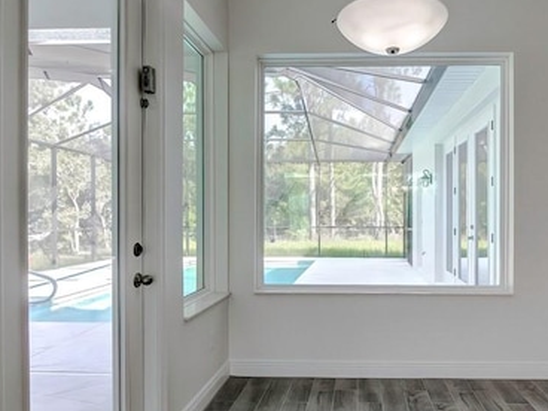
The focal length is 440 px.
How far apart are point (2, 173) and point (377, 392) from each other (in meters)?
2.45

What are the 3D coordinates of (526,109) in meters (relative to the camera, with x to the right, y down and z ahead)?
(1.79, -0.68, 2.89)

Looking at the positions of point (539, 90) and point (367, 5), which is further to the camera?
point (539, 90)

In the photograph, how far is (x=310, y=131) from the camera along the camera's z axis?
11.2 ft

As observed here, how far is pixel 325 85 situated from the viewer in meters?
3.41

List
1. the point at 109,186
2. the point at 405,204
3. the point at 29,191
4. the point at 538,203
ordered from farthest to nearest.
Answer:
the point at 405,204, the point at 538,203, the point at 109,186, the point at 29,191

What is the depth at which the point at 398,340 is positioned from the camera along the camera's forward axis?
307 cm

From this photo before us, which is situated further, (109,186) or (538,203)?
(538,203)

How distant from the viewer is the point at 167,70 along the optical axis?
7.74 ft

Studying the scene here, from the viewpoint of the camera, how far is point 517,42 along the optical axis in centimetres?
293

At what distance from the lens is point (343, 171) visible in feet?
11.2

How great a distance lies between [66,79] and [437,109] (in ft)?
9.55

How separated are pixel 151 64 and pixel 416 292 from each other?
2223 mm

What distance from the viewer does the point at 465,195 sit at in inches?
142

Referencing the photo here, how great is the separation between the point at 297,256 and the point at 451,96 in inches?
73.6

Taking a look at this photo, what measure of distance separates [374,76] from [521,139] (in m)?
1.19

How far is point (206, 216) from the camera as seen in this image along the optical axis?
3166 millimetres

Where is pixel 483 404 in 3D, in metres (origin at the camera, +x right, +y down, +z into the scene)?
(1.31, 1.24, 2.53)

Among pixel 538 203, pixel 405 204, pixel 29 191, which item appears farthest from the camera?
pixel 405 204

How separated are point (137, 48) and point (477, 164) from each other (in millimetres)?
2671

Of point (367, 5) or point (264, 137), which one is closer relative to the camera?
point (367, 5)

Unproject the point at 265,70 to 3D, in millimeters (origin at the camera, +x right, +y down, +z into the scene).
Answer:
(-36, -1012, 3393)

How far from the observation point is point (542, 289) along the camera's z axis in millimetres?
2860
